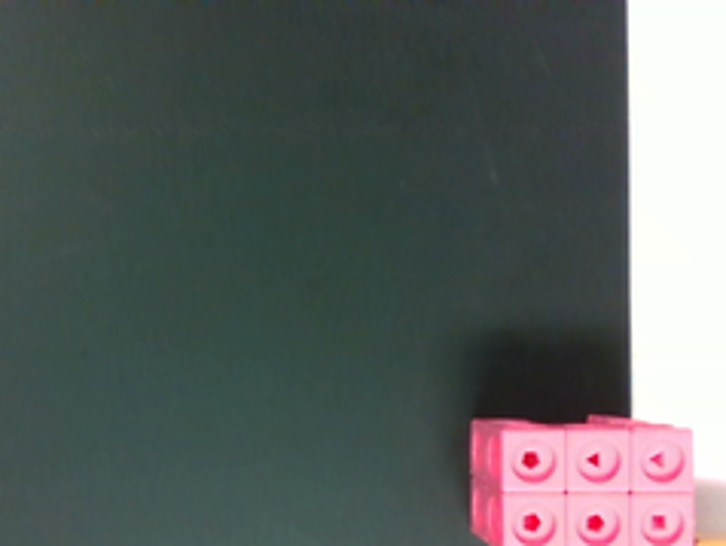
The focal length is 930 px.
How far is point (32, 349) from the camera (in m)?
0.330
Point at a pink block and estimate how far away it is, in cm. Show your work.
Pixel: (599, 517)
Endpoints: (568, 523), (626, 523)
Size in pixels = 626 - 568 = 58 px
Physical size ~ 1.8 cm
Depth = focal length * physical size / size in pixels = 930 * 1.8 / 58 = 28.9 cm
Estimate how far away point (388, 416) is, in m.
0.331
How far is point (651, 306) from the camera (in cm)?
33.0
